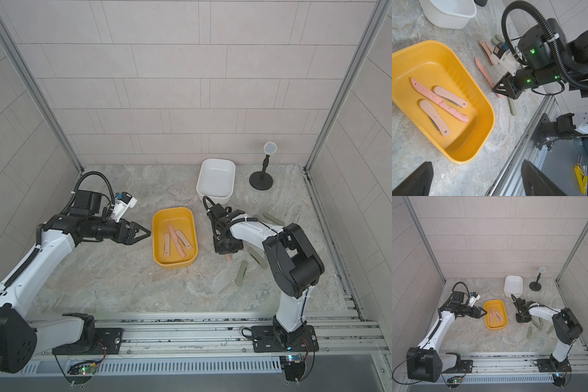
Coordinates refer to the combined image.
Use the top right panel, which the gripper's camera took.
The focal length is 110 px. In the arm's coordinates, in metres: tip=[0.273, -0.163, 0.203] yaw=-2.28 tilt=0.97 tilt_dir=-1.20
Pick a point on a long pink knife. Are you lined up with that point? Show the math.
Long pink knife: pixel (482, 69)
Where the gripper would land if lowered vertically: (429, 152)
Error right in the picture ≈ 0.140 m
Error up in the picture ≈ 0.249 m
Picture right, in the arm's axes = (cos(yaw), sin(yaw)) = (cos(-2.28), sin(-2.28)) = (-0.651, -0.759)
Picture up, in the arm's axes = (-sin(yaw), cos(yaw)) = (0.759, -0.651)
Move = error right × picture right + error up × picture up = 0.140 × (-0.651, -0.759) + 0.249 × (0.759, -0.651) = (0.098, -0.268) m
Goal = tip + move = (0.273, -0.163) + (0.098, -0.268) = (0.371, -0.431) m
Distance to move = √(0.098² + (-0.268)²) = 0.285 m
Lined up (within 0.02 m)? 0.285 ≥ 0.02, so no
